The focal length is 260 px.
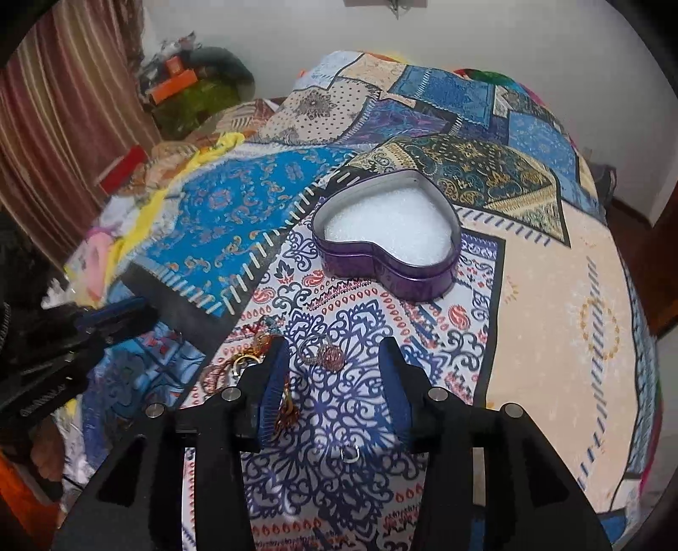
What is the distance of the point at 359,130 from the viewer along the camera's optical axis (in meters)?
0.46

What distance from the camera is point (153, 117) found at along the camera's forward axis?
1199mm

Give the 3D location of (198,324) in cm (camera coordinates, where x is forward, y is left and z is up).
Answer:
(18.3, 10.1, -3.5)

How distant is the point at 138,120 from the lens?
1146 millimetres

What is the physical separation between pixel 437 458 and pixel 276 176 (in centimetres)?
30.4

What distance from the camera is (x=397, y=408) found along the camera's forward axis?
0.08 meters

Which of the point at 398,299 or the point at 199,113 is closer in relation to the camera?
the point at 398,299

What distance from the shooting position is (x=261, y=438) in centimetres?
6.5

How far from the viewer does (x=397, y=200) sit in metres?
0.19

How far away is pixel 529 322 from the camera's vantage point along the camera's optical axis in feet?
0.46

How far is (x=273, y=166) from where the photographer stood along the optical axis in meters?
0.30

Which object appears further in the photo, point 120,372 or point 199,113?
point 199,113

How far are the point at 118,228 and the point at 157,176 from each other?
24.3 cm

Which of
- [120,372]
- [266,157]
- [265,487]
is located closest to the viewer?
[265,487]

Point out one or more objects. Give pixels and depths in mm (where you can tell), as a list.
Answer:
- purple heart-shaped tin (373, 265): 166 mm
- red bead (329, 354): 149 mm
- plain small ring (350, 454)
- striped curtain (64, 127)

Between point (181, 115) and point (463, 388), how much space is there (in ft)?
5.86

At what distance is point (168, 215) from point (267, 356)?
37.9cm

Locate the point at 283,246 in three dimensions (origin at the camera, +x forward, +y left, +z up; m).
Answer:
(0.203, 0.037, 0.026)
